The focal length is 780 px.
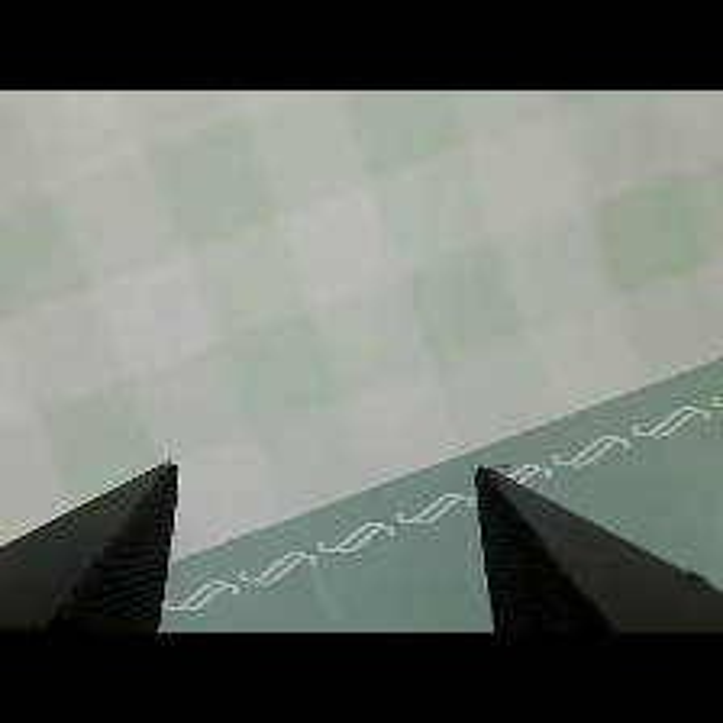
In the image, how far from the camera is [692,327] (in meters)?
0.320

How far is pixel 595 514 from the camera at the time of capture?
1.083 ft

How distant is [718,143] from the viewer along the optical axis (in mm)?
307

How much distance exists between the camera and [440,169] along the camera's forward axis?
30.2 cm

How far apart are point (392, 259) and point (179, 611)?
170mm

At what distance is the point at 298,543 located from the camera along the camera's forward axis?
1.061 ft

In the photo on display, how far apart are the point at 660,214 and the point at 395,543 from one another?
0.172 meters

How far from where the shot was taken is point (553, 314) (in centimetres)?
31.5

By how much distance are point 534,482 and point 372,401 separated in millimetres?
77

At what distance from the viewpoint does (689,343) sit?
0.321 m

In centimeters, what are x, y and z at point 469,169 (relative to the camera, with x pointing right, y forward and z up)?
(5.2, 30.2, 8.0)

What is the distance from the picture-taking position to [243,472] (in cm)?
31.7

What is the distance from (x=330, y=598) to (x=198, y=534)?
6.2 cm

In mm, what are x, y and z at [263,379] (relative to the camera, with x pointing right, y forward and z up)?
(-30, 311, -2)

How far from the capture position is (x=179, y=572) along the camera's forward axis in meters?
0.322

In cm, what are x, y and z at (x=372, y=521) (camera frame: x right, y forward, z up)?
(1.5, 32.4, -6.2)

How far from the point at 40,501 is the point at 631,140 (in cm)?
27.6

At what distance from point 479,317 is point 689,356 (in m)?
0.091
